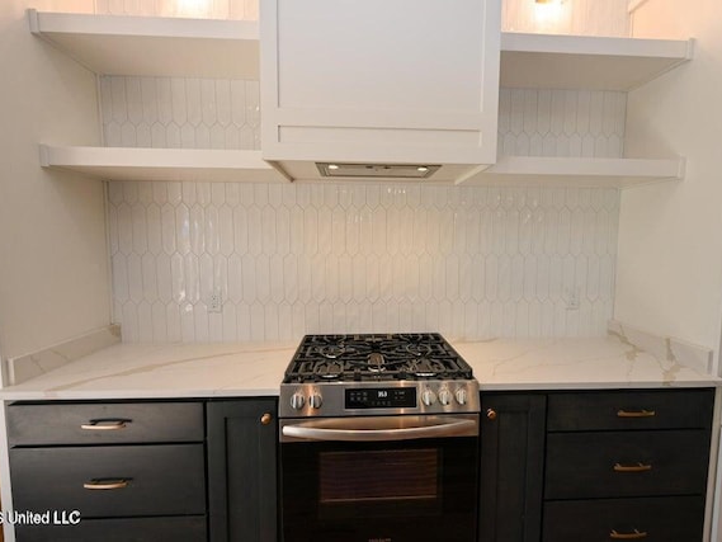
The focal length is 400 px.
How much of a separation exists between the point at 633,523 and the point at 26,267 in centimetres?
232

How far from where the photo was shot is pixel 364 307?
1.95 m

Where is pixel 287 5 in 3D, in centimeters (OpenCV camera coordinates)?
(-23, -85, 128)

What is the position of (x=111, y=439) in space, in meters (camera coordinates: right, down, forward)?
(-0.81, 0.55, 1.32)

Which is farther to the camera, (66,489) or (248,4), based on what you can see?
(248,4)

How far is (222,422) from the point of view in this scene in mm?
1336

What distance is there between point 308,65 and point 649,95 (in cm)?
151

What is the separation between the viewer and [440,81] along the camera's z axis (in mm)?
1329

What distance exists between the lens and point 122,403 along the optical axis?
4.32 ft

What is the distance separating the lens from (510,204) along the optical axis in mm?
1919

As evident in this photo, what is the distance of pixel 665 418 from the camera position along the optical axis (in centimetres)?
138

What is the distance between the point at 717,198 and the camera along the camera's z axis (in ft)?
4.48

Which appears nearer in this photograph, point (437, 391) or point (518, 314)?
point (437, 391)

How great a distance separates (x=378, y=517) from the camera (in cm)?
135

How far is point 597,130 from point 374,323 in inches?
56.4

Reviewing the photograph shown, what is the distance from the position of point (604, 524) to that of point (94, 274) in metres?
2.26

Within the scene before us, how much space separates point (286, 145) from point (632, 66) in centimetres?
145

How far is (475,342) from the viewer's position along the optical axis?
1.91 m

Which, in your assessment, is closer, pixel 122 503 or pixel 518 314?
pixel 122 503

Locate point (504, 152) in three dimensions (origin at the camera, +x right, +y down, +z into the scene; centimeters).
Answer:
(69, -57, 189)

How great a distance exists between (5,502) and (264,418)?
0.88 meters
